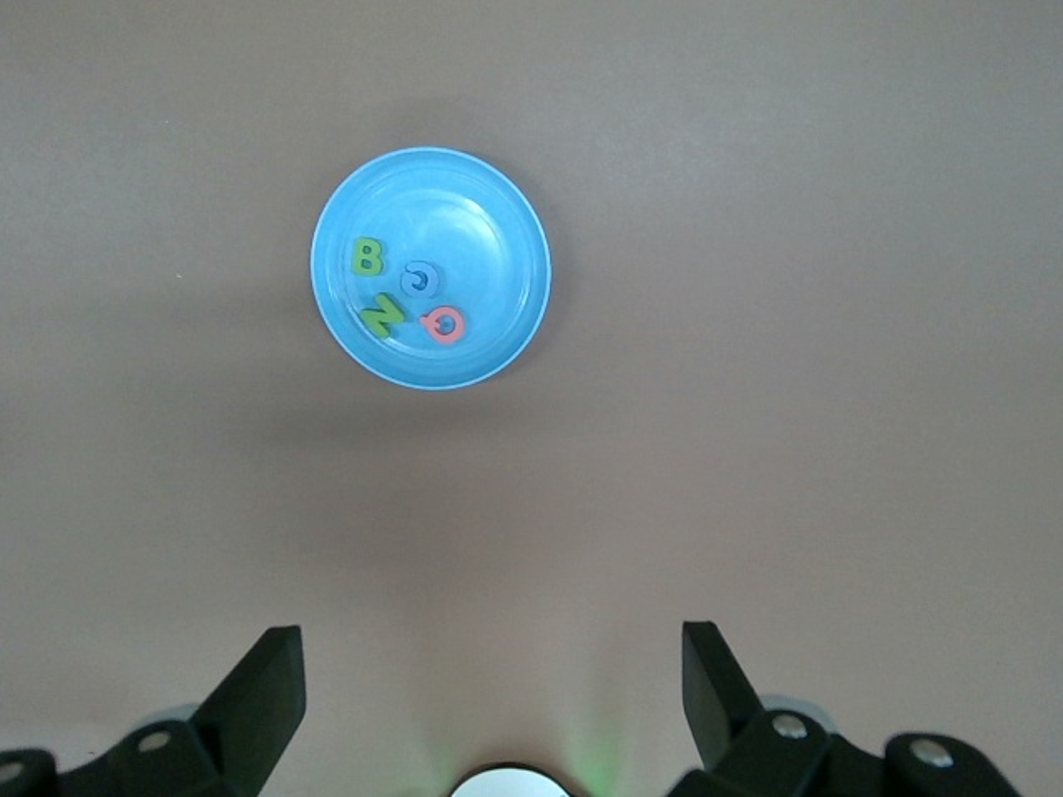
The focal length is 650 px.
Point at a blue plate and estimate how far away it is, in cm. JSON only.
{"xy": [429, 253], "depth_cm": 54.7}
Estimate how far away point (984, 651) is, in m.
0.649
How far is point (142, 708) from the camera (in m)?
0.681
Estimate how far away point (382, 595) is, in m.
0.639
